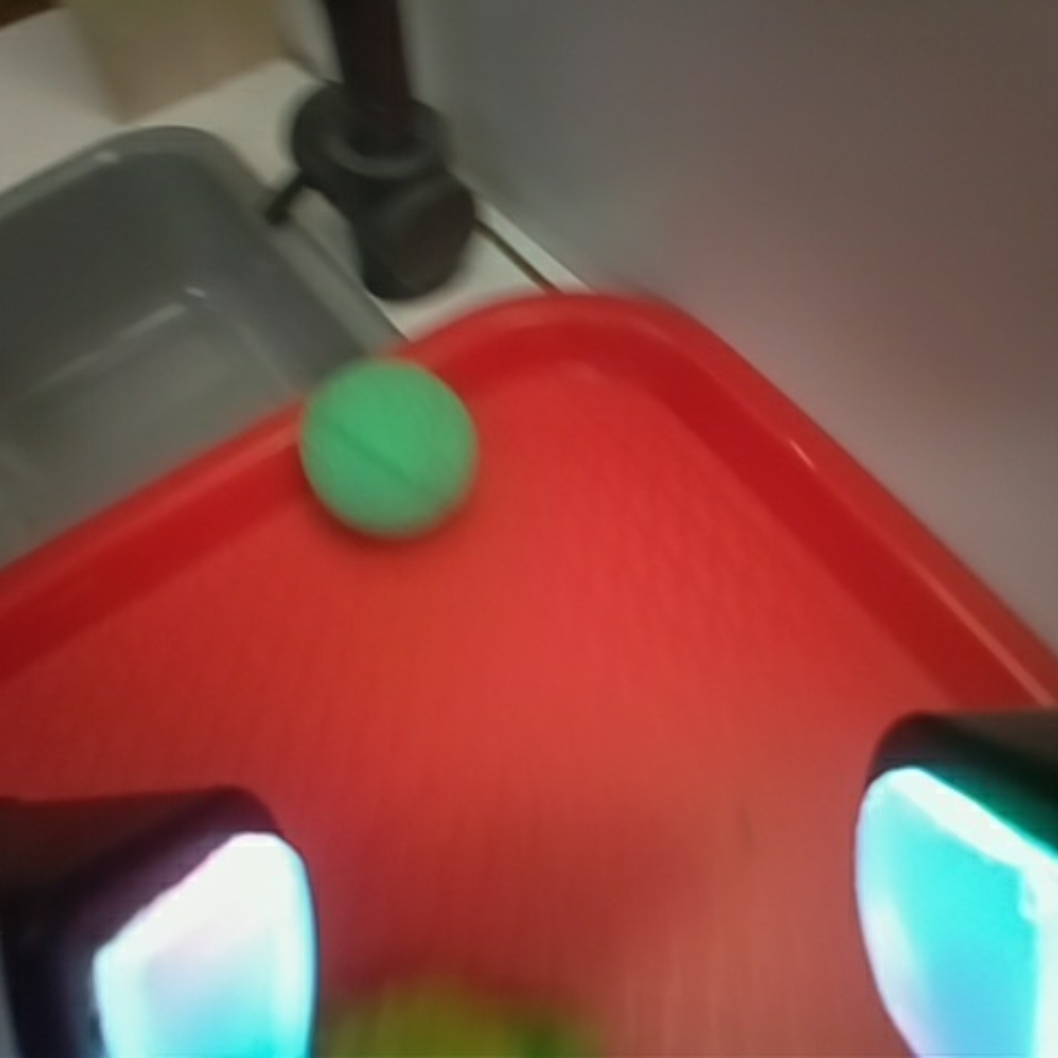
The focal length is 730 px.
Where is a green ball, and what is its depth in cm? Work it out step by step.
Position in the image: (386, 450)
Endpoints: (324, 383), (451, 511)
Apparent size = √((451 - 324)² + (511 - 383)²) = 180 px
Real size ≈ 4.1 cm
Distance = focal length × real size / apparent size = 730 × 4.1 / 180 = 16.6 cm
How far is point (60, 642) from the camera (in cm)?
16.5
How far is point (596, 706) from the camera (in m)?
0.164
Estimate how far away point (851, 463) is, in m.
0.183
